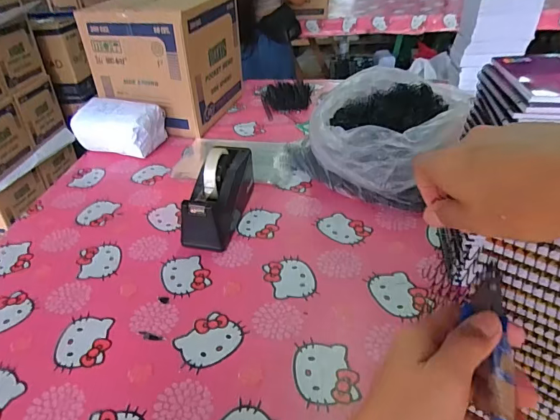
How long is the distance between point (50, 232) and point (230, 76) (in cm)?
64.6

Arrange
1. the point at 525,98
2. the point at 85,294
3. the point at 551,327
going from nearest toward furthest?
the point at 551,327 < the point at 525,98 < the point at 85,294

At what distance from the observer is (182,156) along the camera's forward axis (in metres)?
0.953

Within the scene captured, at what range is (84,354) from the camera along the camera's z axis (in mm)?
517

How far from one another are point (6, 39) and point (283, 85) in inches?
63.58

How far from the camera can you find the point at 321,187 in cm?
80.9

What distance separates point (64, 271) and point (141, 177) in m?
0.290

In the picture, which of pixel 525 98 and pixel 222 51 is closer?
pixel 525 98

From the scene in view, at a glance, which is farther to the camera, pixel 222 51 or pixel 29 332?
pixel 222 51

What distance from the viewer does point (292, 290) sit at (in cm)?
60.0

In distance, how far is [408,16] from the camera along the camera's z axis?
2.097 m

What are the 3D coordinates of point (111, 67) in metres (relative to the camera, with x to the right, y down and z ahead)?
(-0.427, -0.360, 0.987)

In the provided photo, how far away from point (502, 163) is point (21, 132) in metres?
2.335

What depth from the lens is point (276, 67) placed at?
1961mm

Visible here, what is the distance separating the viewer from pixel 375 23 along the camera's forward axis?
208.2cm

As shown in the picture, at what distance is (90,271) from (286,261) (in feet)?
1.050

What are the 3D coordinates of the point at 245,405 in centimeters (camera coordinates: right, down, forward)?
(-4.1, 22.3, 46.5)

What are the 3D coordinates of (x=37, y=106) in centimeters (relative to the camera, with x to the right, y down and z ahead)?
(-133.9, -57.0, 212.2)

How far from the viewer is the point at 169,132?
101.2 cm

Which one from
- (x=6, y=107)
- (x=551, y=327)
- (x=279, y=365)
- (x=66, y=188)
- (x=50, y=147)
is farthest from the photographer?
(x=50, y=147)

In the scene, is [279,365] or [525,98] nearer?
[525,98]

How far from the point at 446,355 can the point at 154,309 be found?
1.434ft

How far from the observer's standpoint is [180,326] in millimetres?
552
